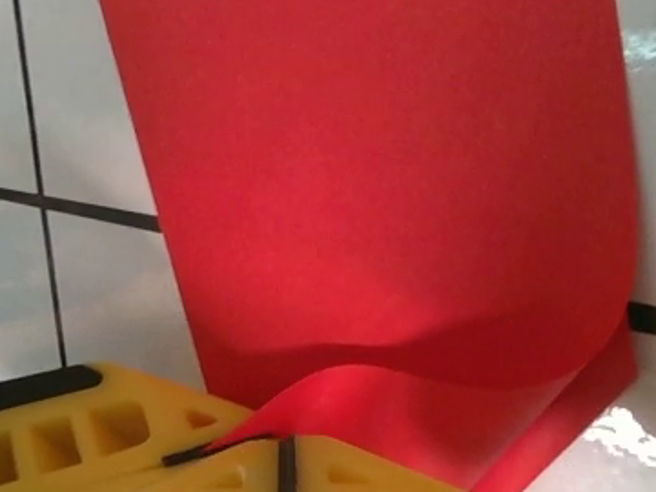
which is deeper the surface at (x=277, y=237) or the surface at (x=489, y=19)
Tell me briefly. The surface at (x=277, y=237) lies farther out.
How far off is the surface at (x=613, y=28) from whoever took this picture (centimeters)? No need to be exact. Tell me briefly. 9 centimeters or so.
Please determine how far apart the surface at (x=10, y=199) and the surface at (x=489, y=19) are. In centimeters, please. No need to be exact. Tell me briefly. I'd say 16 centimeters.
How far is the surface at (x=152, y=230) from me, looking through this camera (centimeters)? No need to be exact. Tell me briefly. It's 16 centimeters away.
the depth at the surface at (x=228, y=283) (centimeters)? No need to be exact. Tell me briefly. The camera is 15 centimeters from the surface at (x=228, y=283).
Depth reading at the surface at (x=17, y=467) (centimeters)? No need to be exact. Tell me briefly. Around 13 centimeters.
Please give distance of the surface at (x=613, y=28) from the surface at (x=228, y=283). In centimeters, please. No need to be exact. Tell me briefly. Around 9 centimeters.
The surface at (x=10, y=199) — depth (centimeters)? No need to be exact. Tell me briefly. It's about 21 centimeters away.
